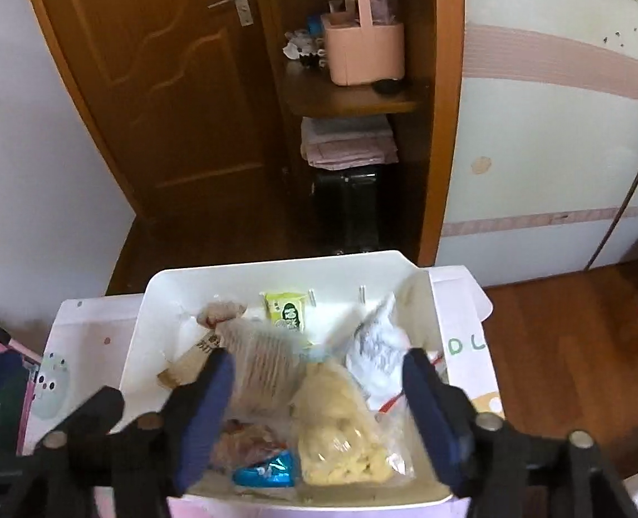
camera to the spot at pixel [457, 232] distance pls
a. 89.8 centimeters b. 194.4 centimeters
a.

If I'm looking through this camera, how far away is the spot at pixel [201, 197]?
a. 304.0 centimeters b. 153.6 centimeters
b.

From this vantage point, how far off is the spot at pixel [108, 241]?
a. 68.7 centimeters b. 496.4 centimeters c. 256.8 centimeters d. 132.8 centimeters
d.

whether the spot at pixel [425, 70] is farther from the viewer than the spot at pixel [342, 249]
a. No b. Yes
a.

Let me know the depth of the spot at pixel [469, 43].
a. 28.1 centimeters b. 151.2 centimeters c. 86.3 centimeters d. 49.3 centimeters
d.

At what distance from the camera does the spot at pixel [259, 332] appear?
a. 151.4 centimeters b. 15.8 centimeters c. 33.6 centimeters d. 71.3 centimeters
c.

